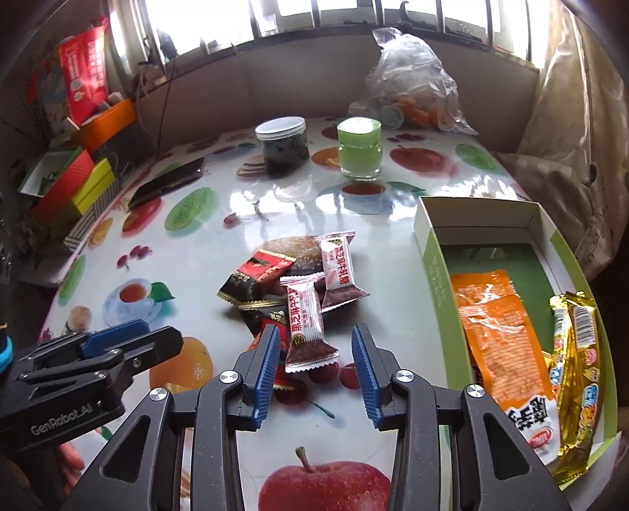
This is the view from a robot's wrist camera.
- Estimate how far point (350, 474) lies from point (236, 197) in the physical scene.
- 30.1 cm.
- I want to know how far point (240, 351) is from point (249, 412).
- 10.1 cm.
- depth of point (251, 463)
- 11.0 cm.
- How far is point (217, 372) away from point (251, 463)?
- 6.9 cm.
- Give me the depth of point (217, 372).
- 15.1 cm.
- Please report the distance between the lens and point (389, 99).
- 34.0 cm.
